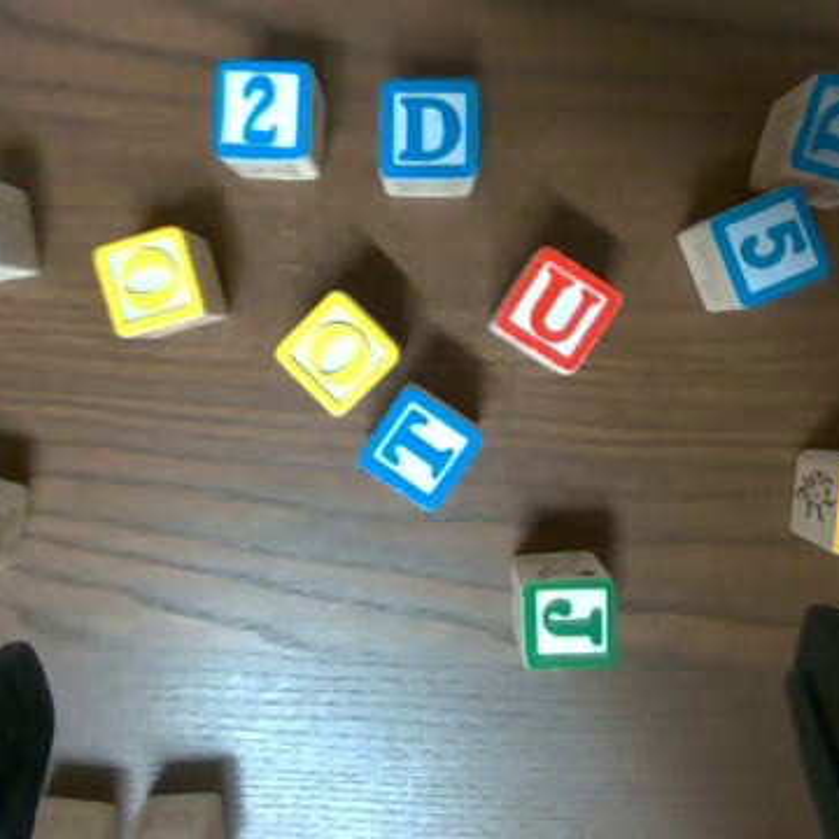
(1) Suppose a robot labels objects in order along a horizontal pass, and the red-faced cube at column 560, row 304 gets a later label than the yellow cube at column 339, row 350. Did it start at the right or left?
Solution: left
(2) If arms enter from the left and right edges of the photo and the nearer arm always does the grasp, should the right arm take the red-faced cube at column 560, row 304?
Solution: yes
